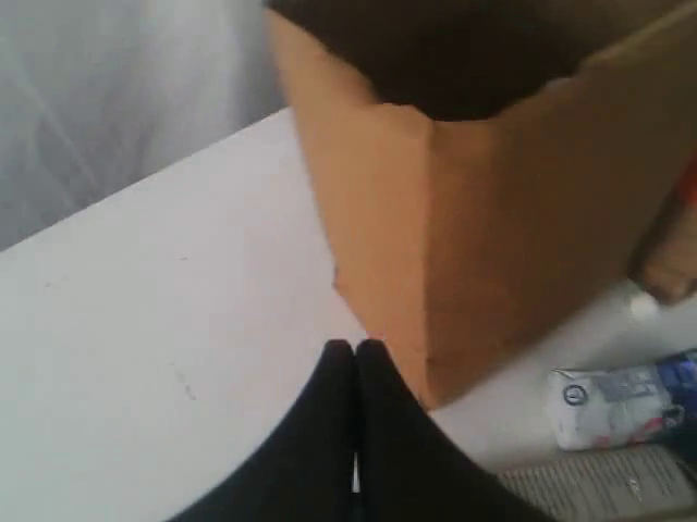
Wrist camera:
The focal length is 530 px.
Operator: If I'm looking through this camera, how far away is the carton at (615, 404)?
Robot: 33.2 centimetres.
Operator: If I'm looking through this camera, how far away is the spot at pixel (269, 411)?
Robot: 41.7 centimetres.
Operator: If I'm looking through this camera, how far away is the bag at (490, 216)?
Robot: 23.5 centimetres.
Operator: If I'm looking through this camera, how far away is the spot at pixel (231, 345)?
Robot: 46.0 centimetres.
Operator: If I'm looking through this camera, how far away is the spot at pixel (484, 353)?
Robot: 35.5 centimetres.
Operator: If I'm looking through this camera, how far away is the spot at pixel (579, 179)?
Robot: 25.4 centimetres.
